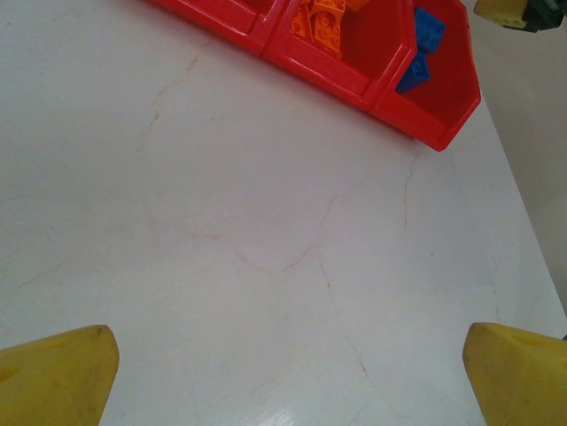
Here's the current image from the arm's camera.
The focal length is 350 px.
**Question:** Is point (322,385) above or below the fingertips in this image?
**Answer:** In the image, point (322,385) is below the fingertips.

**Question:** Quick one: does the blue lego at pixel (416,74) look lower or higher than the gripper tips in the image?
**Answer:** In the image, the blue lego at pixel (416,74) appears higher than the gripper tips.

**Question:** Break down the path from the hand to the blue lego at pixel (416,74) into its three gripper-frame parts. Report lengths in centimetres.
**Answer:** 14.5 centimetres right, 4.3 centimetres up and 34.8 centimetres forward.

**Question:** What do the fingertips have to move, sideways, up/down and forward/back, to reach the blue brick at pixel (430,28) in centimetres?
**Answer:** It's 16.0 centimetres right, 9.0 centimetres up and 37.1 centimetres forward.

